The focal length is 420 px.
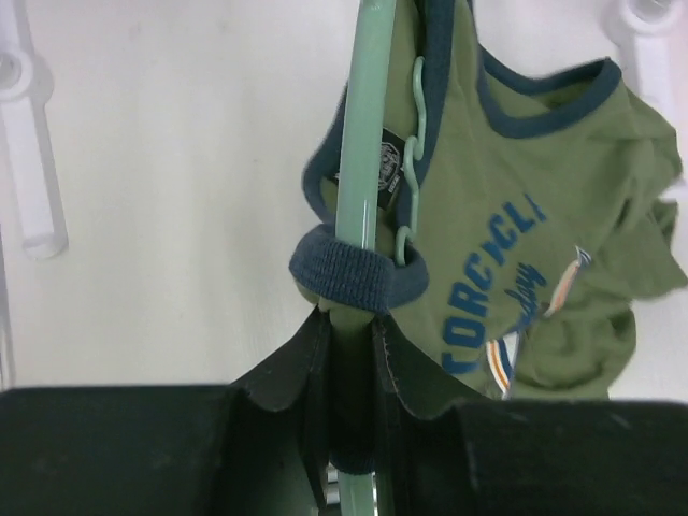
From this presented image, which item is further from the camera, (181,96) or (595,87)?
(181,96)

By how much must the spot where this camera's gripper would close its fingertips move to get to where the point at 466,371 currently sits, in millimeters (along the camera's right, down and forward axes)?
(72, 52, 114)

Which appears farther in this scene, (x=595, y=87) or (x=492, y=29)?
(x=492, y=29)

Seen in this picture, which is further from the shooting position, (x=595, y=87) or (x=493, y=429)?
(x=595, y=87)

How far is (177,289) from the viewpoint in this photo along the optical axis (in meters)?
0.414

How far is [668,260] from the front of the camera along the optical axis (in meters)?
0.369

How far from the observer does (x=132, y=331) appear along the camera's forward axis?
41.3 cm

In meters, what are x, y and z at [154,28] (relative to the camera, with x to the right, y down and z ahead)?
(-0.203, -0.240, 0.432)

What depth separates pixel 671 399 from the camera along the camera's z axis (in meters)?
0.396

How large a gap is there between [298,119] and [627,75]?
0.334 m

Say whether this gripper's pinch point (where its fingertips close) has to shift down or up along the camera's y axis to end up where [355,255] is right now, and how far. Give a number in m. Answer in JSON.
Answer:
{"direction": "up", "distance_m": 0.020}

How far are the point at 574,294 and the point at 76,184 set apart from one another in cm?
49.0

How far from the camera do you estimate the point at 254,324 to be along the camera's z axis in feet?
1.345

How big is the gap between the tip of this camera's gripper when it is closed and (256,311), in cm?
27.9

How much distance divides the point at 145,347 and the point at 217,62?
0.297 metres

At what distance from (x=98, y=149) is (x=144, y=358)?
21.7cm

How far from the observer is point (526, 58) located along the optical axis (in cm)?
42.0

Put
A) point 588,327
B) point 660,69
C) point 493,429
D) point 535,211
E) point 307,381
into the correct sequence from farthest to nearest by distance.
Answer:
point 660,69 > point 588,327 > point 535,211 > point 307,381 > point 493,429

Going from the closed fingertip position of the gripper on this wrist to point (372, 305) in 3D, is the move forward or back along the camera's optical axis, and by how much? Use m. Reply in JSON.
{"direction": "back", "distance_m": 0.035}

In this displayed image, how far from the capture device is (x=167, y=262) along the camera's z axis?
416 millimetres

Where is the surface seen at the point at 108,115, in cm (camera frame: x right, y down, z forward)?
(-24.9, -14.7, 42.8)

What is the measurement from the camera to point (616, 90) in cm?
33.1

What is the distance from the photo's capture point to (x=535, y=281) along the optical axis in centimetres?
32.4

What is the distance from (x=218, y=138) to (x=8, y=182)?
0.221 metres

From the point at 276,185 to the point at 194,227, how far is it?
0.304 ft

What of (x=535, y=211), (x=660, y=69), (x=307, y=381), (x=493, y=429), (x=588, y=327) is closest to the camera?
(x=493, y=429)

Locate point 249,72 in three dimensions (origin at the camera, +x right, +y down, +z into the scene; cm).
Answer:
(-10.2, -19.0, 42.7)
